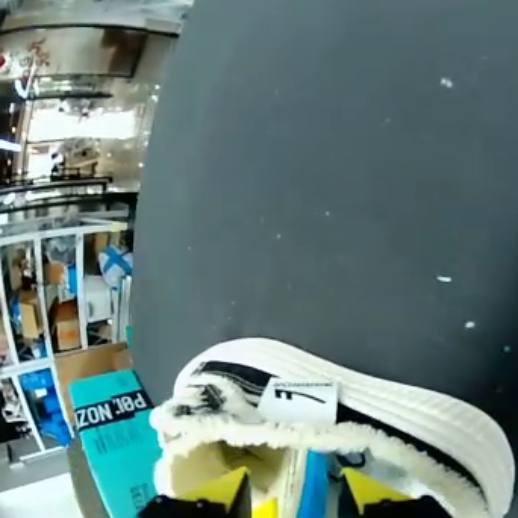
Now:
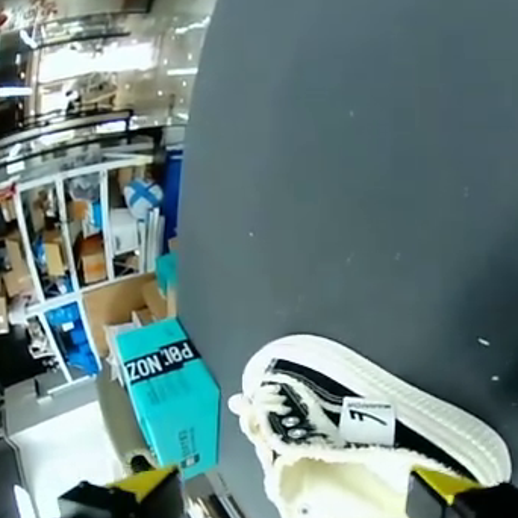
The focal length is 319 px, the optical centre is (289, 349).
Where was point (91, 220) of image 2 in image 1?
[67, 285]
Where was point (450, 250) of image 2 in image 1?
[382, 186]
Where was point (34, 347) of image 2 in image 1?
[7, 410]
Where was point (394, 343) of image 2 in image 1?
[335, 321]
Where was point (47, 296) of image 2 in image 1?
[21, 358]
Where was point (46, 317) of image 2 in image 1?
[19, 380]
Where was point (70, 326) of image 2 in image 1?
[43, 393]
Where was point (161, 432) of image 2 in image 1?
[107, 482]
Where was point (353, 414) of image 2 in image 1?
[279, 393]
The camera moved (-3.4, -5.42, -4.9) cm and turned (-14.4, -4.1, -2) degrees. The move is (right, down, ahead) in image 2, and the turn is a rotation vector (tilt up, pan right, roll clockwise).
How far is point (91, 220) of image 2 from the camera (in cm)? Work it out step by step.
Match in image 1: (67, 285)
Lens distortion: too large to triangulate
Estimated depth ≈ 210.6 cm
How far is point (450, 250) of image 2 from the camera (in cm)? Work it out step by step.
Match in image 1: (382, 186)
Lens distortion: too large to triangulate
Estimated depth ≈ 16.0 cm
